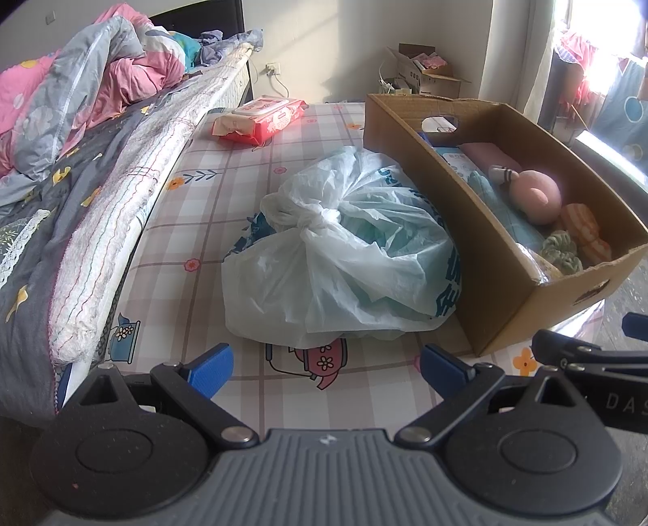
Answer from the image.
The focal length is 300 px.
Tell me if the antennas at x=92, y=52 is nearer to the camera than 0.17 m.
Not in the image
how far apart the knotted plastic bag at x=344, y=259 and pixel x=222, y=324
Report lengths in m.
Around 0.144 m
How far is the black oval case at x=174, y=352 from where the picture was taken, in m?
Not in this picture
